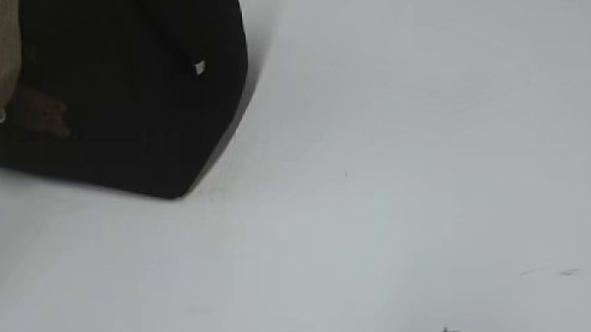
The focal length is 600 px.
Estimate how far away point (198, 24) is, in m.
0.400
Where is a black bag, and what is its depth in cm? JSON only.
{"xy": [133, 85], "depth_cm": 38.4}
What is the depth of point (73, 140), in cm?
40.9
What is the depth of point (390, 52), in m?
0.540
